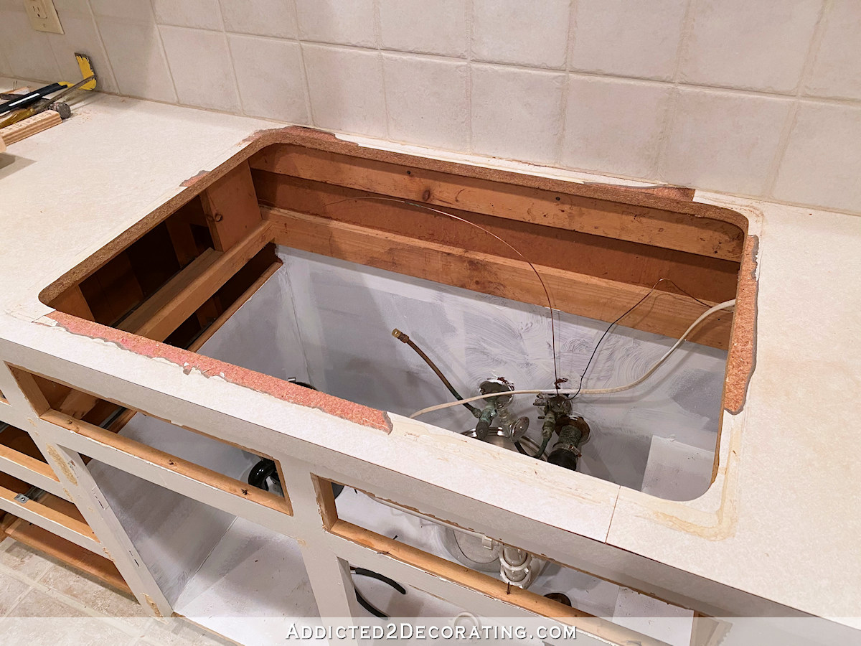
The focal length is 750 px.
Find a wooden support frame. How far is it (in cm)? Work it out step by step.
Pixel: (508, 199)
Edge pixels: (257, 154), (742, 244)
Size in the image = √((742 − 257)² + (244 − 154)²) = 493 px
Actual size ≈ 73.0 cm
Depth = focal length × actual size ÷ size in the image = 750 × 73.0 ÷ 493 = 111.1 cm
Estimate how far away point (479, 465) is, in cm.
76.0
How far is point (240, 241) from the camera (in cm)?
125.4
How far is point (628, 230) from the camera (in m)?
1.058
